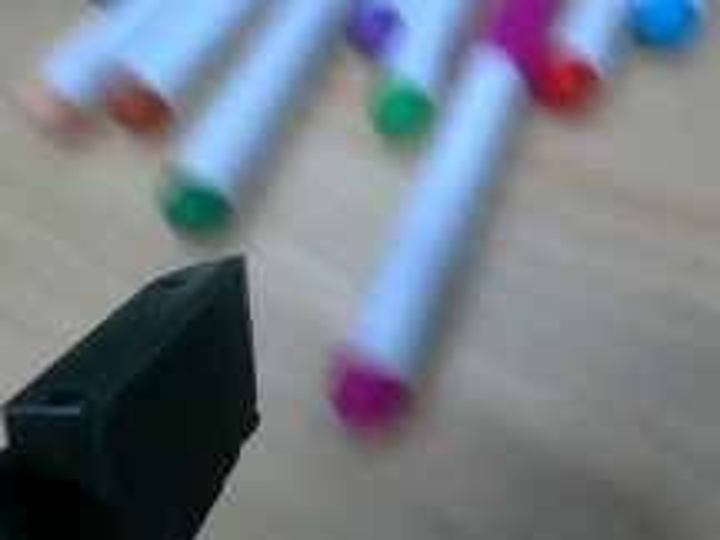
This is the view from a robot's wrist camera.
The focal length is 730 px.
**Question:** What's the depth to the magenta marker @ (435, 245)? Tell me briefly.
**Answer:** Approximately 149 millimetres.

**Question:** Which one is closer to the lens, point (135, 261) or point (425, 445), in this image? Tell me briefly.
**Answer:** Going with point (425, 445).

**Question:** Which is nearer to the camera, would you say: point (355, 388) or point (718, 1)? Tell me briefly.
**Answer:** The nearer one is point (355, 388).

